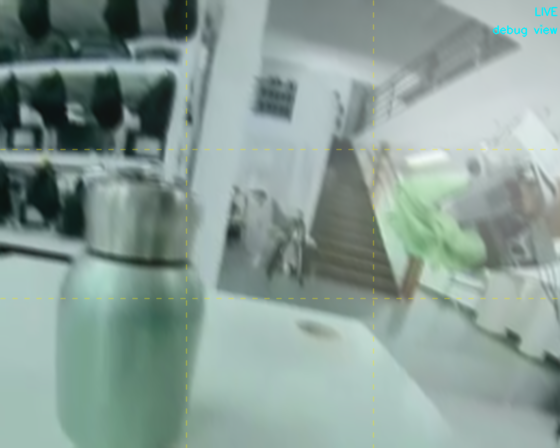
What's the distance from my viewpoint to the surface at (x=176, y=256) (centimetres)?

14.5 centimetres

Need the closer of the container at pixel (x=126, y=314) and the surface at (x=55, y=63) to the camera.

the container at pixel (x=126, y=314)

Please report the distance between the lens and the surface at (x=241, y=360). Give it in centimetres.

27.7 centimetres

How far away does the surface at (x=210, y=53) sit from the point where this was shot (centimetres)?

192.8 centimetres

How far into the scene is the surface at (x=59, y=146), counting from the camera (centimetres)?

148.4 centimetres

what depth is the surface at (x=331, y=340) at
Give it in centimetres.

38.8 centimetres

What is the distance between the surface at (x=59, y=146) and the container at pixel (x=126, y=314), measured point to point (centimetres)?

176.5 centimetres

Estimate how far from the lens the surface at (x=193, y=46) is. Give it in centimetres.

140.0 centimetres

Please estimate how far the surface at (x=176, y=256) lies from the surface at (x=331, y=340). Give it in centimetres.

29.6 centimetres

